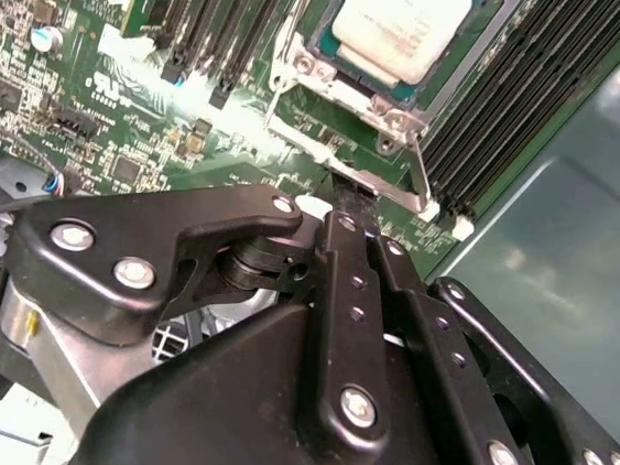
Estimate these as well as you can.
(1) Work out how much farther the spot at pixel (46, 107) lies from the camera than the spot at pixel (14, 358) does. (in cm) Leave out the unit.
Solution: 11.5
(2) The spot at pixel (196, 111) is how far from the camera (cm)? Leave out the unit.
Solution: 19.4
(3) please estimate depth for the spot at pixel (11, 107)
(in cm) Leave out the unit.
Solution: 19.4
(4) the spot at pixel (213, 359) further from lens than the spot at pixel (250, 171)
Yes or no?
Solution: no
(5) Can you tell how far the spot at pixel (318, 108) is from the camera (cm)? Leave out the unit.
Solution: 19.3
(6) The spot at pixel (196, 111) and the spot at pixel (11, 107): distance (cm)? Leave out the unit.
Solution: 8.4
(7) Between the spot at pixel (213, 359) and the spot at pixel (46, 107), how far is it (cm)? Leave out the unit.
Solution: 17.9
